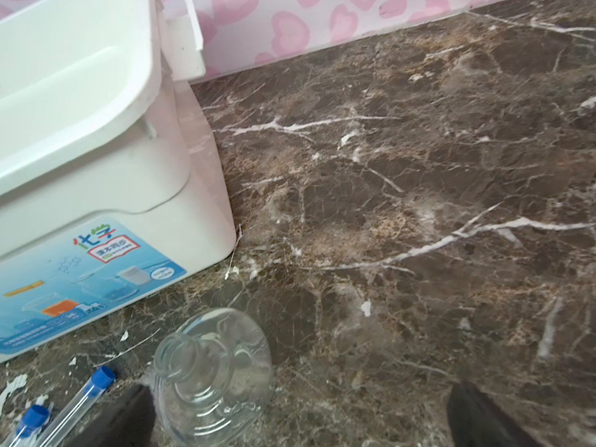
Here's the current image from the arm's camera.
How far sideways must you move the gripper to be aligned with the blue cap at (x=33, y=420)?
(A) left by 21.4 cm
(B) right by 21.4 cm
=> A
If I'm looking through this camera, how far away is the blue cap at (x=33, y=420)?
(A) 15.4 cm
(B) 9.2 cm
(C) 25.9 cm
=> C
up or down, gripper frame, gripper line to the blue cap at (x=33, y=420), how far
(A) up by 16.6 cm
(B) down by 16.6 cm
=> B
